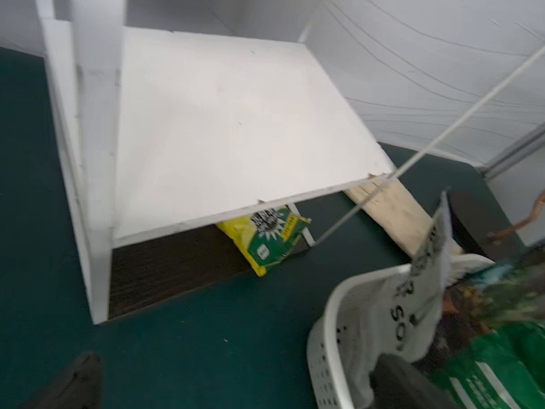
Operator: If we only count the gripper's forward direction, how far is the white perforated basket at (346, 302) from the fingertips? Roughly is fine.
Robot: 7 in
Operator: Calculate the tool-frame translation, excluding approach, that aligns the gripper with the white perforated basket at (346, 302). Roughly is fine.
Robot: right: 5 in, down: 6 in
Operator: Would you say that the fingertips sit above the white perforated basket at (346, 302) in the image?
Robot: no
